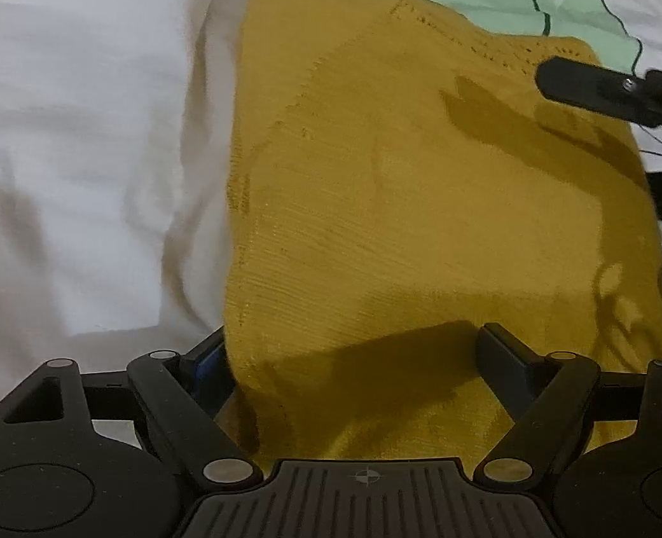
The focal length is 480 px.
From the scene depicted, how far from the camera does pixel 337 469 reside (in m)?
0.065

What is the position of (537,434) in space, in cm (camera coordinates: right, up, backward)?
(3.4, -2.8, -7.1)

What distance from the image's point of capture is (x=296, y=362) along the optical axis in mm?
124

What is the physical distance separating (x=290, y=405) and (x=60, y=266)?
0.276ft

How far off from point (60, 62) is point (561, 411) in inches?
8.27

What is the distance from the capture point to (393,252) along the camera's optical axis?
14.5cm

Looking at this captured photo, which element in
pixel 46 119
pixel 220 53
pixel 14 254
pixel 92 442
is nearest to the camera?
pixel 92 442

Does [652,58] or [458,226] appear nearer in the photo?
[458,226]

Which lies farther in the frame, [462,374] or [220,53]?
[220,53]

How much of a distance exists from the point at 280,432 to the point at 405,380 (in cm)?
4.0

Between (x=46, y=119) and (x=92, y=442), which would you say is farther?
(x=46, y=119)

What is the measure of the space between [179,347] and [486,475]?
102 millimetres

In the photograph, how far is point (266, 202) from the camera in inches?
5.34

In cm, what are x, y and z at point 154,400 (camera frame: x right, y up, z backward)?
(-3.4, -2.5, -8.4)

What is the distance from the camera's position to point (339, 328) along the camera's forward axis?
0.430ft

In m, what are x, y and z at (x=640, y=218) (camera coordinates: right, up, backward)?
(0.146, 0.021, -0.191)

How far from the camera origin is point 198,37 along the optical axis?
0.188 m

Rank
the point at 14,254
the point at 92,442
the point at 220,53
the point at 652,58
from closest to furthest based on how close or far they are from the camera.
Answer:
the point at 92,442 < the point at 14,254 < the point at 220,53 < the point at 652,58

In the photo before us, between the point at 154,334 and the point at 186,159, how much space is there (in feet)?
0.214

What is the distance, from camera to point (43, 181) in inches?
5.59

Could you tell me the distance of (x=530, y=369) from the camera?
0.106 m

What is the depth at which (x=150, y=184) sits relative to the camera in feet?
0.510

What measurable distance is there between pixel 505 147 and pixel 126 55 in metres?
0.166
